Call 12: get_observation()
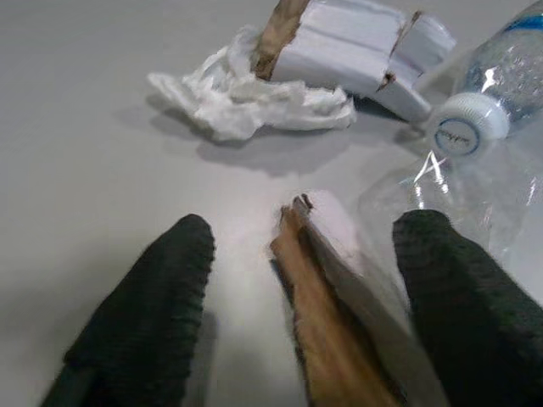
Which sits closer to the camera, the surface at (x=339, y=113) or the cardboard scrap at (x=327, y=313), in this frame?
Looks like the cardboard scrap at (x=327, y=313).
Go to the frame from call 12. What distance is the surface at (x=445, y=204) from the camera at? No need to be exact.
Roughly 150mm from the viewpoint.
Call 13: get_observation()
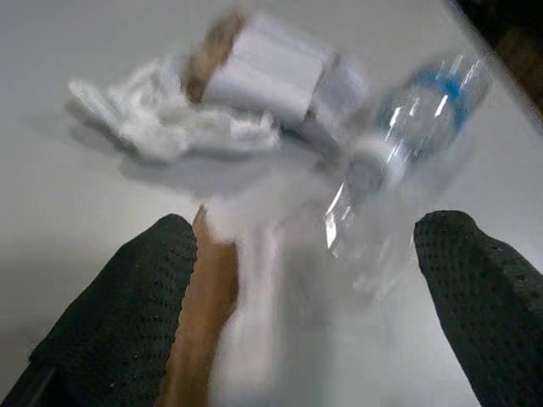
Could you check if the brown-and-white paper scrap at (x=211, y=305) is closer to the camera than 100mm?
no
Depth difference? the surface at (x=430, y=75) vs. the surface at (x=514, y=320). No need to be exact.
It's 145mm deeper.
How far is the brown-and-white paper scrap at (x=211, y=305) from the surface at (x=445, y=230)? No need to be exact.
roughly 85mm
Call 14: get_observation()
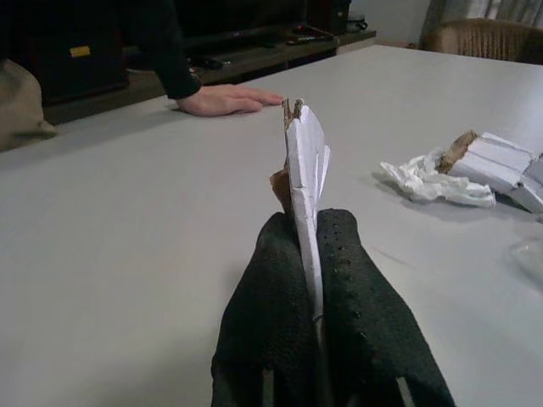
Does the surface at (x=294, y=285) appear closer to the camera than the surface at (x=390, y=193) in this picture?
yes
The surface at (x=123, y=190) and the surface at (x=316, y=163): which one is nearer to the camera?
The surface at (x=316, y=163), it seems.
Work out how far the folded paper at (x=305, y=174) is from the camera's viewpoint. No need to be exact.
Roughly 79mm from the viewpoint.
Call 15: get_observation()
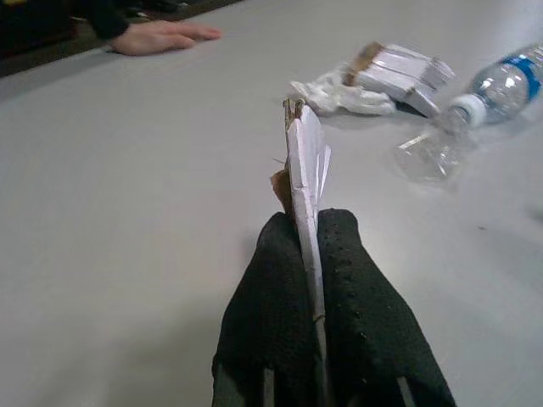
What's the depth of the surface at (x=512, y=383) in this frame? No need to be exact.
Estimated at 152mm.
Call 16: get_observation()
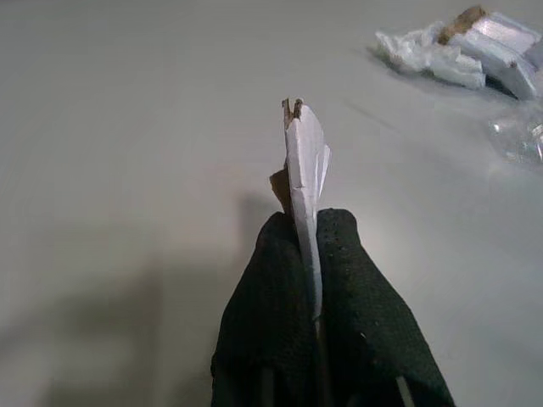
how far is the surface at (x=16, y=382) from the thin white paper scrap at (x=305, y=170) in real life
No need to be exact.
They're about 111mm apart.
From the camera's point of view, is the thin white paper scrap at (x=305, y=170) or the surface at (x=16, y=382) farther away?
The surface at (x=16, y=382) is farther.
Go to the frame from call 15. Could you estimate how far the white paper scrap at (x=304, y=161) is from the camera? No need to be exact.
Around 82mm.
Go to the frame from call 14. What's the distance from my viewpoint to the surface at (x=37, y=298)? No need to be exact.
About 221mm from the camera.
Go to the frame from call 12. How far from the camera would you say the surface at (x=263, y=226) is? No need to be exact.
I'd estimate 139mm.
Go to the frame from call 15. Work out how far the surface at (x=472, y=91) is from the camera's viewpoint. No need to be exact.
Its depth is about 322mm.
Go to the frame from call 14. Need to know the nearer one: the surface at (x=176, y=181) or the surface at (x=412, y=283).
The surface at (x=412, y=283) is closest.
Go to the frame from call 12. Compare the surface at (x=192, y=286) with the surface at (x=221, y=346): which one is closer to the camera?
The surface at (x=192, y=286) is closest.
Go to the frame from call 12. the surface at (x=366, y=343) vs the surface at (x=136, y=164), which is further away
The surface at (x=136, y=164) is further away.
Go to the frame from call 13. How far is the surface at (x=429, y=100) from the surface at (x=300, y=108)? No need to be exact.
Just about 75mm.
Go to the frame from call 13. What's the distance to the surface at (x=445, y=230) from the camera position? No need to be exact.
Its depth is about 86mm.
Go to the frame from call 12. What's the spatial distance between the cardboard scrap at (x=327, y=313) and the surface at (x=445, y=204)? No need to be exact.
About 79mm, straight-line.
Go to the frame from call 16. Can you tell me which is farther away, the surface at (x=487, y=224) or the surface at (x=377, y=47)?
The surface at (x=377, y=47) is further.
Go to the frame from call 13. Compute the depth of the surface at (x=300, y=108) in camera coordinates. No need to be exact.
It's roughly 186mm from the lens.
